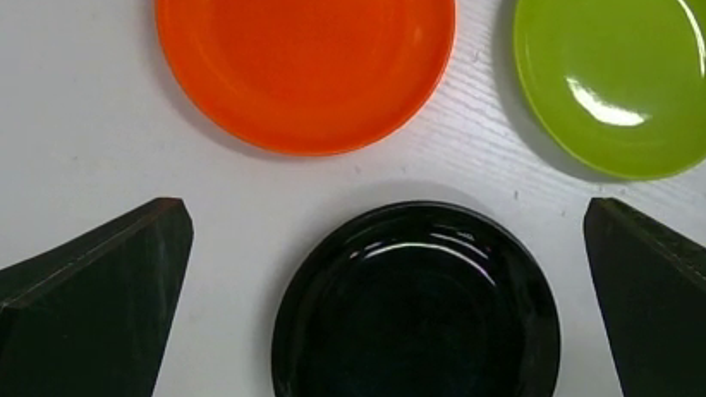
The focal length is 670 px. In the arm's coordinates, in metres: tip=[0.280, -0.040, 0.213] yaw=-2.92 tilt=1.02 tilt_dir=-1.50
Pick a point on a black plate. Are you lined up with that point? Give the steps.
Black plate: at (414, 342)
Going straight down, the gripper lands at: (310, 216)
Offset right in the image ≈ 0.053 m
Offset up in the image ≈ -0.065 m
Image right, in the arm's axes = (cos(yaw), sin(yaw)) = (cos(-2.92), sin(-2.92)) = (-0.976, -0.220)
Image up, in the arm's axes = (-sin(yaw), cos(yaw)) = (0.220, -0.976)
Move = offset right × image right + offset up × image up = 0.053 × (-0.976, -0.220) + (-0.065) × (0.220, -0.976) = (-0.066, 0.052) m
Goal = tip + move = (0.280, -0.040) + (-0.066, 0.052) = (0.214, 0.012) m
Length of the move = √((-0.066)² + 0.052²) = 0.084 m
Lined up (within 0.02 m)? 0.084 ≥ 0.02, so no
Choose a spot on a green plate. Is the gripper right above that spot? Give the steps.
Green plate: at (632, 33)
Going straight down, the gripper lands at: (310, 216)
Offset right in the image ≈ 0.187 m
Offset up in the image ≈ 0.105 m
Image right, in the arm's axes = (cos(yaw), sin(yaw)) = (cos(-2.92), sin(-2.92)) = (-0.976, -0.220)
Image up, in the arm's axes = (-sin(yaw), cos(yaw)) = (0.220, -0.976)
Move = offset right × image right + offset up × image up = 0.187 × (-0.976, -0.220) + 0.105 × (0.220, -0.976) = (-0.159, -0.144) m
Goal = tip + move = (0.280, -0.040) + (-0.159, -0.144) = (0.121, -0.184) m
Length of the move = √((-0.159)² + (-0.144)²) = 0.215 m
Lined up (within 0.02 m)? 0.215 ≥ 0.02, so no
